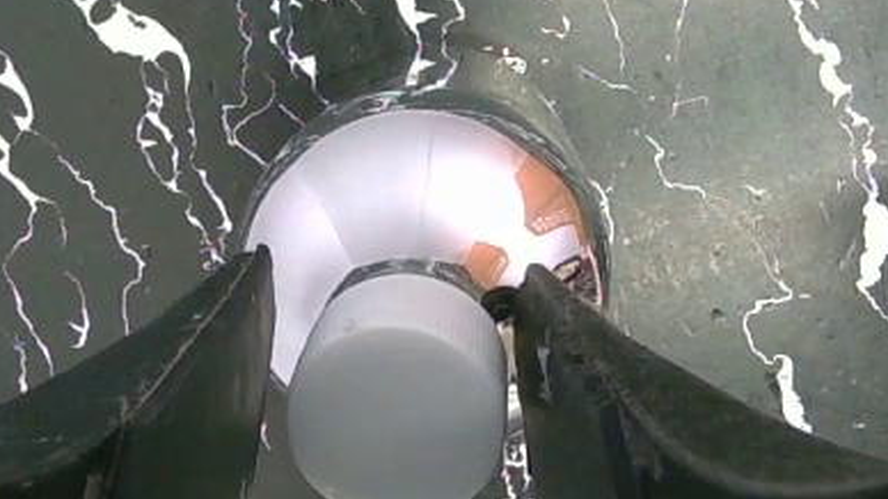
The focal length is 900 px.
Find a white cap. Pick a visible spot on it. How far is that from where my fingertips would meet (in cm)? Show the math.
Where the fingertips would meet: pixel (388, 273), depth ≈ 14.9 cm
White cap: pixel (399, 387), depth ≈ 11.9 cm
Ahead = object depth - fingertip depth = 11.9 - 14.9 = -3.0 cm
Right of the fingertips ≈ 0.2 cm
Down from the fingertips ≈ 1.1 cm
Total distance = sqrt(ahead^2 + right^2 + down^2) = sqrt((-3.0)^2 + 0.2^2 + 1.1^2) = 3.2 cm
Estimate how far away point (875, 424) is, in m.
0.288
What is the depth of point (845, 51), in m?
0.264
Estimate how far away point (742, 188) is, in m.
0.276
